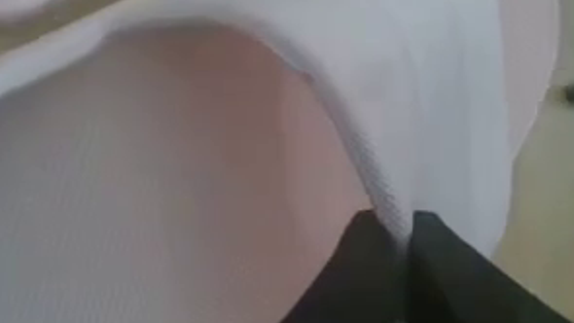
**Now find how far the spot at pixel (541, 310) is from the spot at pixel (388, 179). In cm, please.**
Approximately 3.7 centimeters

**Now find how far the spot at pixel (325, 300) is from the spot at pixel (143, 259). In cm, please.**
Approximately 9.1 centimeters

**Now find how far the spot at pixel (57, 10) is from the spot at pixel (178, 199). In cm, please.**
Approximately 11.5 centimeters

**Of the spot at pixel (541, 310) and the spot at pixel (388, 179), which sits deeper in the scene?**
The spot at pixel (388, 179)

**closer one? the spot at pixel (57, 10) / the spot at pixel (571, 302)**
The spot at pixel (57, 10)

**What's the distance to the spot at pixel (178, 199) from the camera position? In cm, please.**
Approximately 15.4 centimeters

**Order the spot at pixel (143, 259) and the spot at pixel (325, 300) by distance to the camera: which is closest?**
The spot at pixel (325, 300)

